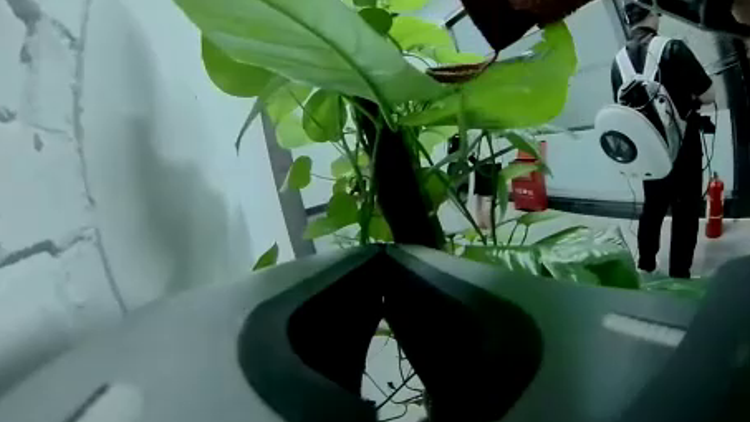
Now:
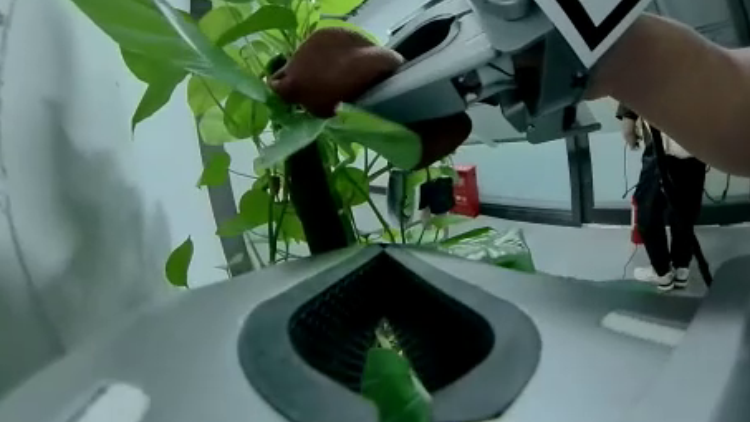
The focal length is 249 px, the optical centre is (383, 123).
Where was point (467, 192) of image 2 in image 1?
[534, 186]
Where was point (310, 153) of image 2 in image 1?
[396, 152]
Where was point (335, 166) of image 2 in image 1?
[424, 165]
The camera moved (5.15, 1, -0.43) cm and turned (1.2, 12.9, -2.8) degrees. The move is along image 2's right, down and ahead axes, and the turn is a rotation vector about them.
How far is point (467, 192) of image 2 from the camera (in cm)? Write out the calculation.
Match in image 1: (534, 186)
Lens distortion: too large to triangulate
Depth ~ 271.5 cm
